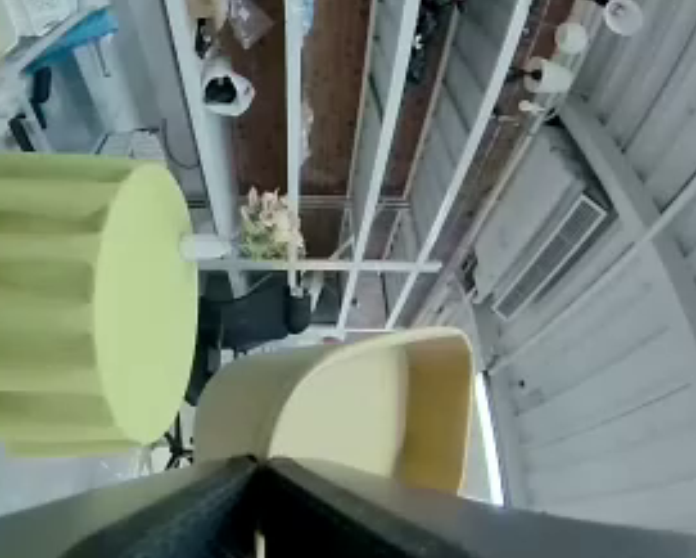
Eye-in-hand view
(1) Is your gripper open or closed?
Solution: Your gripper looks closed, with its fingertips together.
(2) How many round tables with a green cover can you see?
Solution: You can see one round table with a green cover.
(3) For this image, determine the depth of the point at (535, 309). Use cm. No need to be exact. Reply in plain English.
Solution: Its depth is about 334 cm.
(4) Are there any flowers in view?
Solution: Yes, there is a bunch of pale flowers in view.
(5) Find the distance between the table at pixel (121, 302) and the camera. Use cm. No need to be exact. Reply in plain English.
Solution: Maybe 62 cm.
